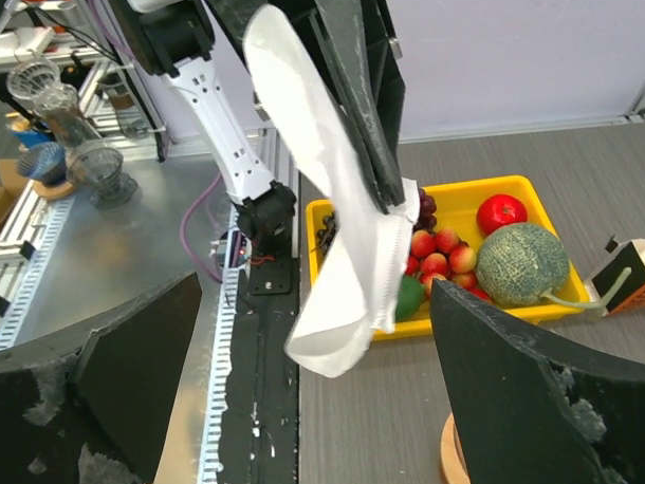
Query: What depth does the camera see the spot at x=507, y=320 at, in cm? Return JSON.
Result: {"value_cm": 10.2}
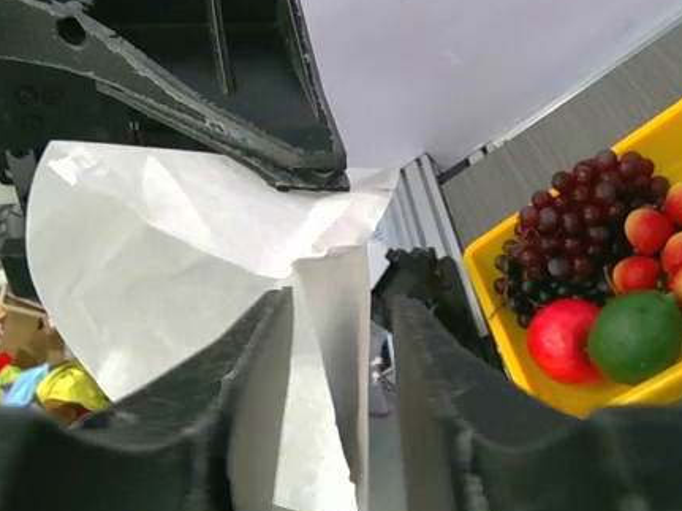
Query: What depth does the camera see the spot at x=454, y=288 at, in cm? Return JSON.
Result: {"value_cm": 73.2}
